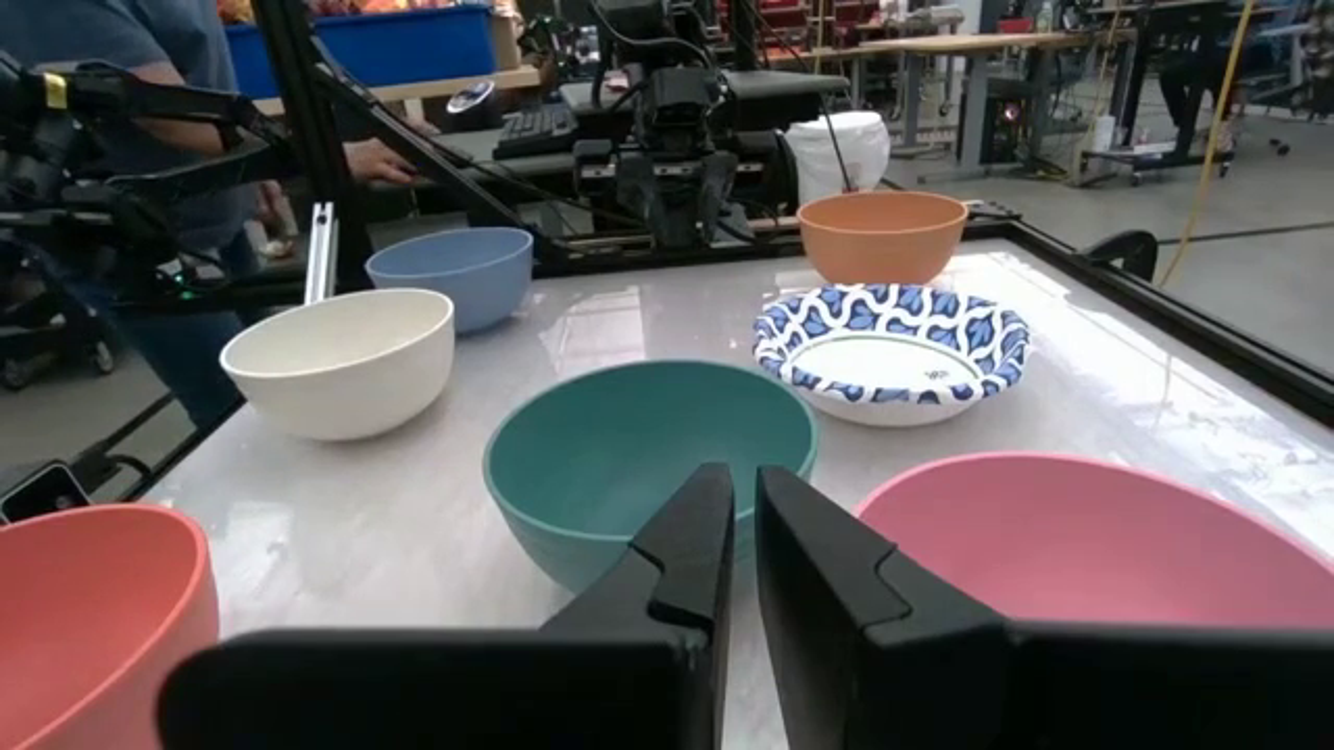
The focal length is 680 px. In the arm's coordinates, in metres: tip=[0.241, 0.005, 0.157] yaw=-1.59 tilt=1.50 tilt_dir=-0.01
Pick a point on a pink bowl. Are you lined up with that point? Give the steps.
Pink bowl: at (1068, 538)
Spot straight below the gripper: below the picture
Offset right in the picture ≈ 0.149 m
Offset up in the picture ≈ 0.147 m
Picture right, in the arm's axes = (cos(yaw), sin(yaw)) = (cos(-1.59), sin(-1.59)) = (-0.019, -1.000)
Picture up, in the arm's axes = (-sin(yaw), cos(yaw)) = (1.000, -0.019)
Move = offset right * picture right + offset up * picture up = 0.149 * (-0.019, -1.000) + 0.147 * (1.000, -0.019) = (0.144, -0.152) m
Target = tip + move = (0.241, 0.005) + (0.144, -0.152) = (0.385, -0.147) m
Length of the move = sqrt(0.144^2 + (-0.152)^2) = 0.209 m
Lined up (within 0.02 m)? 0.209 >= 0.02, so no
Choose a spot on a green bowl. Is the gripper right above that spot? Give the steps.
Green bowl: at (599, 446)
Spot straight below the gripper: below the picture
Offset right in the picture ≈ -0.065 m
Offset up in the picture ≈ 0.240 m
Picture right, in the arm's axes = (cos(yaw), sin(yaw)) = (cos(-1.59), sin(-1.59)) = (-0.019, -1.000)
Picture up, in the arm's axes = (-sin(yaw), cos(yaw)) = (1.000, -0.019)
Move = offset right * picture right + offset up * picture up = -0.065 * (-0.019, -1.000) + 0.240 * (1.000, -0.019) = (0.241, 0.060) m
Target = tip + move = (0.241, 0.005) + (0.241, 0.060) = (0.482, 0.065) m
Length of the move = sqrt(0.241^2 + 0.060^2) = 0.248 m
Lined up (within 0.02 m)? 0.248 >= 0.02, so no
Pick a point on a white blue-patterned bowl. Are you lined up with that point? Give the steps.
White blue-patterned bowl: at (891, 353)
Spot straight below the gripper: below the picture
Offset right in the picture ≈ 0.136 m
Offset up in the picture ≈ 0.372 m
Picture right, in the arm's axes = (cos(yaw), sin(yaw)) = (cos(-1.59), sin(-1.59)) = (-0.019, -1.000)
Picture up, in the arm's axes = (-sin(yaw), cos(yaw)) = (1.000, -0.019)
Move = offset right * picture right + offset up * picture up = 0.136 * (-0.019, -1.000) + 0.372 * (1.000, -0.019) = (0.369, -0.143) m
Target = tip + move = (0.241, 0.005) + (0.369, -0.143) = (0.610, -0.138) m
Length of the move = sqrt(0.369^2 + (-0.143)^2) = 0.396 m
Lined up (within 0.02 m)? 0.396 >= 0.02, so no
